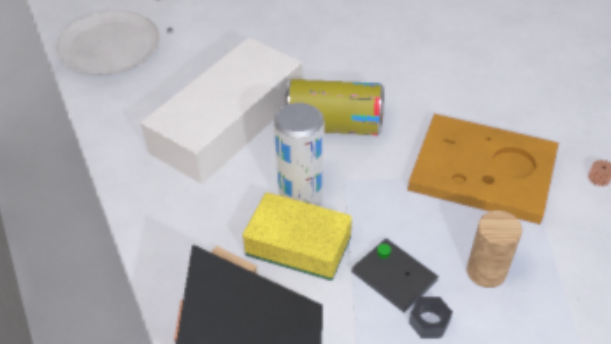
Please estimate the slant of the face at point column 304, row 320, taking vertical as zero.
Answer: 50 deg
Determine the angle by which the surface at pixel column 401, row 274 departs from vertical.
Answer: 89 deg
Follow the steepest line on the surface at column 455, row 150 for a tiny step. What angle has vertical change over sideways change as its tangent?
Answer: 1 deg
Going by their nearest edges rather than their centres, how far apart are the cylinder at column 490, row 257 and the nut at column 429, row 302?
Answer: 0.052 m
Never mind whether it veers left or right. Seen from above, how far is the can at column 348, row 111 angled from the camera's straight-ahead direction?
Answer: 84 deg
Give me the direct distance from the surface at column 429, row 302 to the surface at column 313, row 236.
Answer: 0.142 m
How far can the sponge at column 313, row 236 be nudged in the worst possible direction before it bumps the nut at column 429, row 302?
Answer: 0.095 m
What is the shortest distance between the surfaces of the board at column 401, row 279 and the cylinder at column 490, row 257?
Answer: 0.034 m
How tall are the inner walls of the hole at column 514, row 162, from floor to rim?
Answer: 0.009 m
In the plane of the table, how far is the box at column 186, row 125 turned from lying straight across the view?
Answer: 53 deg
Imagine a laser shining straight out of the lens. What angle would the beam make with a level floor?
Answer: 47 deg
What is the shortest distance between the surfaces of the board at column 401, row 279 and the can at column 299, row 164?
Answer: 0.089 m
